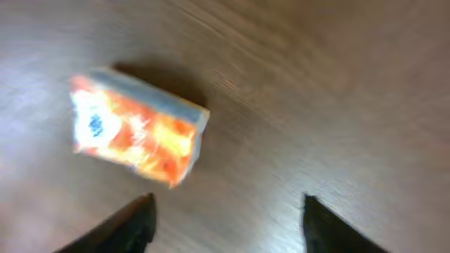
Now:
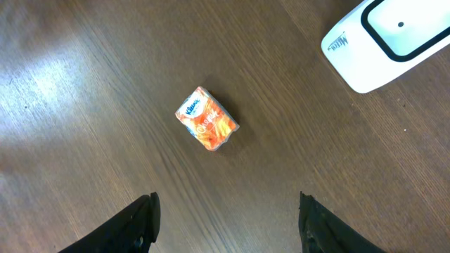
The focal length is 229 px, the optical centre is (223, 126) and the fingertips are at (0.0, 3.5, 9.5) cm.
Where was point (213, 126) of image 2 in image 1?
[157, 141]
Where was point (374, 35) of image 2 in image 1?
out of view
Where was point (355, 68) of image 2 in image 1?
out of view
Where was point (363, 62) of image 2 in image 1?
out of view
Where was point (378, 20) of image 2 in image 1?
out of view
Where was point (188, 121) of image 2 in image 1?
[106, 150]
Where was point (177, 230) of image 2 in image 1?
out of view
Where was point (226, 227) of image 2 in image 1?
out of view
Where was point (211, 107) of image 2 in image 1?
[125, 108]
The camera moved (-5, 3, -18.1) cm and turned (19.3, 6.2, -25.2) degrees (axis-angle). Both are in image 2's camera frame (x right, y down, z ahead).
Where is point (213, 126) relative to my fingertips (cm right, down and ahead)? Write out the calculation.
In image 1: (157, 141)
Lens distortion: small
With the camera's turn undone = (157, 141) rotated by (-19.3, -6.2, 25.2) degrees = (107, 183)
Disparity in x = 107 - 213 = -106 px
Pixels from centre = 107 - 223 = -116 px
Depth = (focal length * move right - pixels from centre * move ahead) / disparity = (229 * (-5) - (-116) * (-18.1)) / (-106) = (-1145 - 2099.6) / (-106) = -3244.6 / (-106) = 30.6 cm
Right of the camera ~ -1.2 cm
Down from the camera ~ 0.1 cm
Offset = (right, down, depth) - fingertips = (-1.2, 0.1, 30.6) - (0.0, 3.5, 9.5) = (-1.2, -3.4, 21.1) cm
Between the fingers? no
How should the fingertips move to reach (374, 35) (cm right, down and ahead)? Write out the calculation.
In image 1: out of view, so can't triangulate
Depth by eye ~ 24.5 cm
Right of the camera ~ 16.4 cm
Down from the camera ~ -9.8 cm
Offset = (right, down, depth) - fingertips = (16.4, -9.8, 24.5) - (0.0, 3.5, 9.5) = (16.4, -13.3, 15.0) cm
Between the fingers? no
